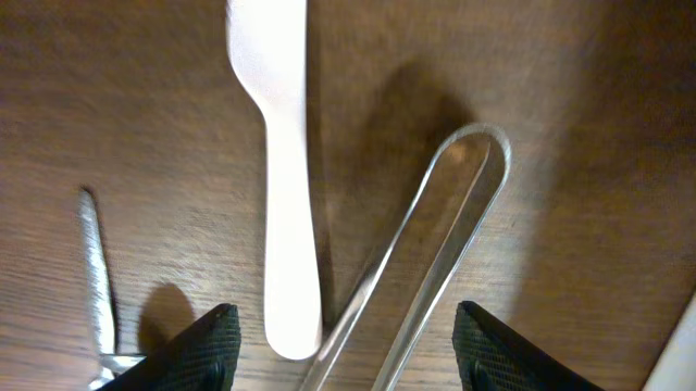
(1) Which is further into the scene, pixel column 426, row 260 or pixel column 481, row 335?
Solution: pixel column 426, row 260
(2) Give the depth of pixel column 199, row 29 relative to the camera. Roughly is fine. Don't use digits.
Solution: ten centimetres
(3) Can you tell how far pixel column 508, row 247 is from the camera? Roughly is fine. Don't use digits.
Solution: twelve centimetres
